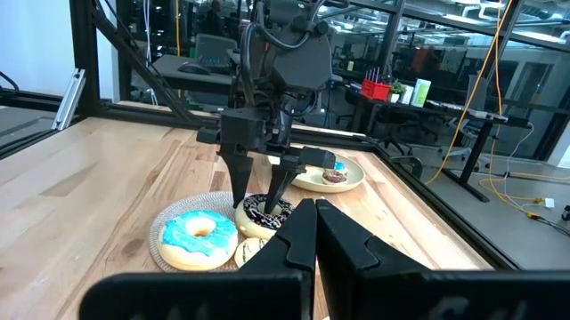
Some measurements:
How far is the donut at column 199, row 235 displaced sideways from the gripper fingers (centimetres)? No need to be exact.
Roughly 11 centimeters left.

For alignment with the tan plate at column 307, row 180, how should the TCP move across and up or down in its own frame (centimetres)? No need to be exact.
To center the tan plate at column 307, row 180 on the tool axis, the gripper moves 2 centimeters right and 17 centimeters down.

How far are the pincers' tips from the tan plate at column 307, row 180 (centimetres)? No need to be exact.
The fingertips are 44 centimeters from the tan plate at column 307, row 180.

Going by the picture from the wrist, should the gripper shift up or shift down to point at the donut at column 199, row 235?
Down from the camera's view.

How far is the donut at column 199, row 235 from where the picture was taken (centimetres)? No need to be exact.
About 32 centimeters from the camera.

